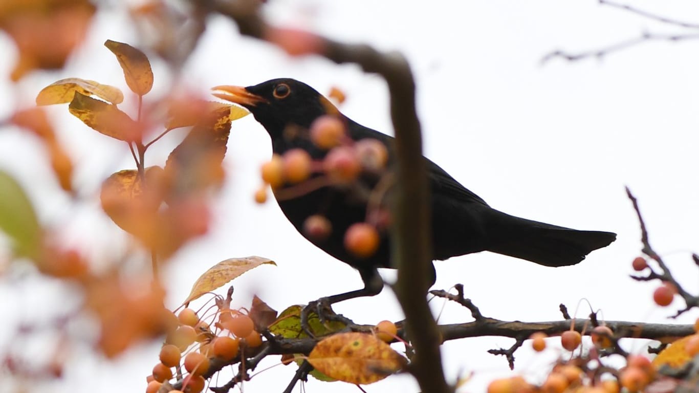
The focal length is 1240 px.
Is the distance from the camera to the yellow leaf at pixel (355, 358) smaller than the distance from the camera to the berry cluster at pixel (334, 175)? Reply YES or NO.
NO
Distance of the surface at (348, 177) from the lens in centimeters?
60.1
What is the distance between the camera and the surface at (135, 293) in centimeters?
57.1
